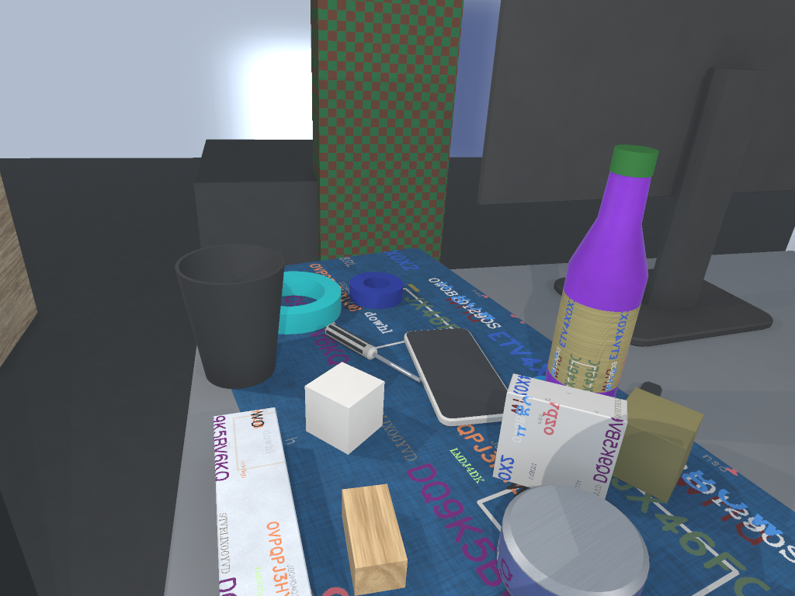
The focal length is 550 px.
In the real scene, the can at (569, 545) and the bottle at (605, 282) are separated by nineteen centimetres, point to point.
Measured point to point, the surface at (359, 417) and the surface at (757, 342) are forty-eight centimetres apart.
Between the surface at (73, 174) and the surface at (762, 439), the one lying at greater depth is the surface at (73, 174).
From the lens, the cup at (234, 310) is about forty-five centimetres away.
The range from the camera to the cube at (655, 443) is thirty-nine centimetres.
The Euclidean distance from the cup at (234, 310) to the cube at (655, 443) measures thirty-four centimetres.
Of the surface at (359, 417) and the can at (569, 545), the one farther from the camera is the surface at (359, 417).
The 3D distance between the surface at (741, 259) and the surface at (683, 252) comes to thirty-two centimetres.
